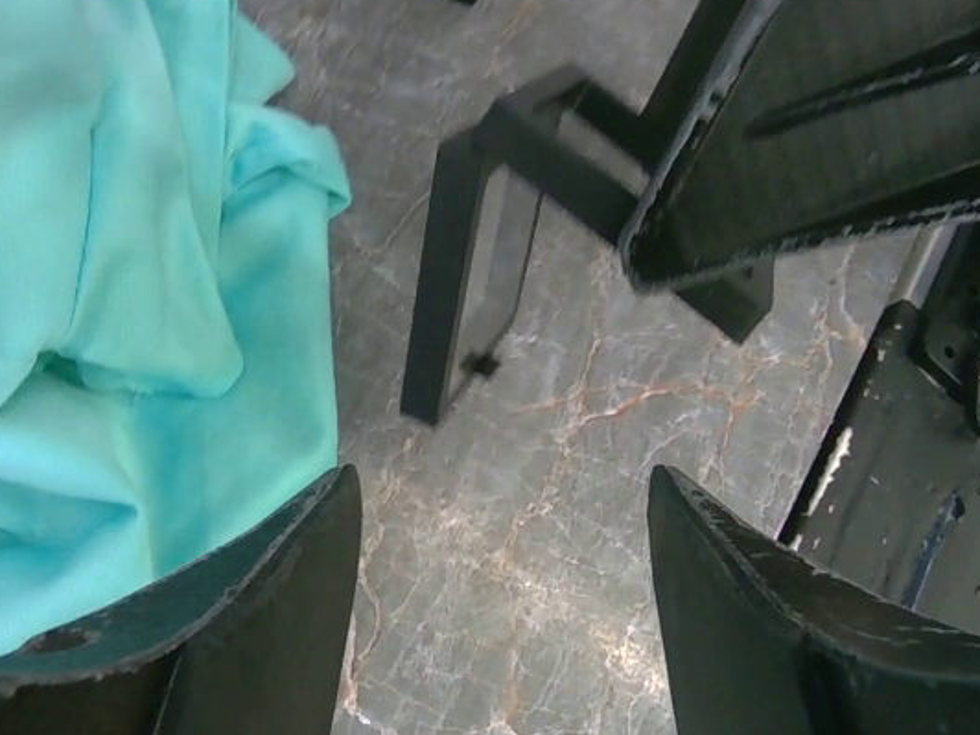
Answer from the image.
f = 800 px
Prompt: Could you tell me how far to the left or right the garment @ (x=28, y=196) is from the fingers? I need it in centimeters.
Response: left 11.3 centimeters

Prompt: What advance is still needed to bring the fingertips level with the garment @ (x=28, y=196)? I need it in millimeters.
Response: 75 millimeters

